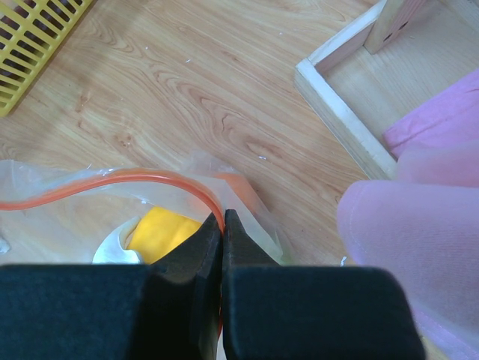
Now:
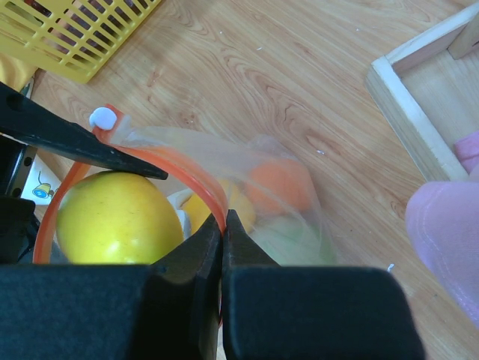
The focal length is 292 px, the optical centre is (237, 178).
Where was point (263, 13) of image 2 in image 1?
[186, 24]
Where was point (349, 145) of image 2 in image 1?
[289, 147]
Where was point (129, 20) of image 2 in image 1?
[44, 44]
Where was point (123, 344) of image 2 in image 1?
on the gripper
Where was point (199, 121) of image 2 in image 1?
[136, 142]
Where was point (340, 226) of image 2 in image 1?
[291, 228]
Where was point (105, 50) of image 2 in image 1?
[21, 78]
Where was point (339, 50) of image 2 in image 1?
[266, 55]
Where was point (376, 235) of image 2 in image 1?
[326, 231]
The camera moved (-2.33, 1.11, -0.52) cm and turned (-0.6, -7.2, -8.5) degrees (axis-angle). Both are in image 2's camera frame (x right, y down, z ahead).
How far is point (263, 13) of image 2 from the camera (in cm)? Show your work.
Match in image 1: (186, 24)
Lens distortion: small
Corrected for the turn = (186, 24) rotated by (0.6, 7.2, 8.5) degrees = (246, 18)
Parallax in x = 246 - 263 = -17 px
Pixels from centre = 246 - 237 = 9 px
Depth = (focal length × move right - pixels from centre × move ahead) / parallax = (292 × (-2.33) - 9 × (-0.52)) / (-17) = (-680.36 - (-4.68)) / (-17) = -675.68 / (-17) = 39.7 cm
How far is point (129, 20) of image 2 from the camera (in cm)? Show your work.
Match in image 1: (44, 44)
Lens distortion: small
Corrected for the turn = (44, 44) rotated by (0.6, 7.2, 8.5) degrees = (112, 26)
Parallax in x = 112 - 129 = -17 px
Pixels from centre = 112 - 237 = -125 px
Depth = (focal length × move right - pixels from centre × move ahead) / parallax = (292 × (-2.33) - (-125) × (-0.52)) / (-17) = (-680.36 - 65) / (-17) = -745.36 / (-17) = 43.8 cm
